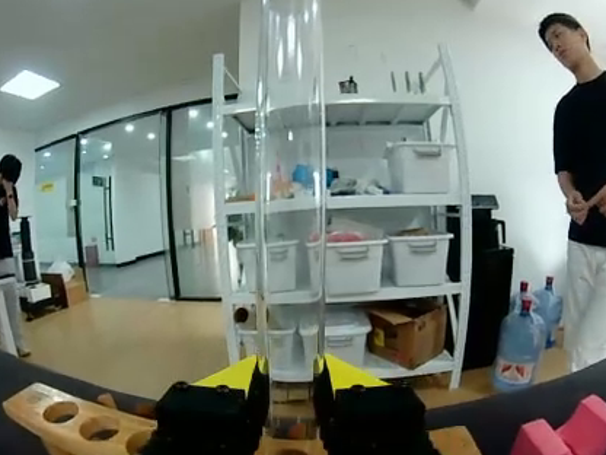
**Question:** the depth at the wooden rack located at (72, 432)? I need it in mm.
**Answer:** 88 mm.

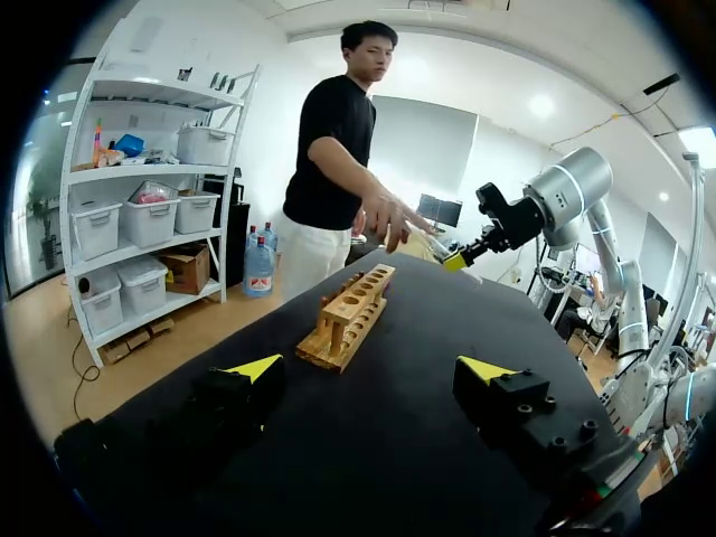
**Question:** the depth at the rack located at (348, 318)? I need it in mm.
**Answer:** 259 mm.

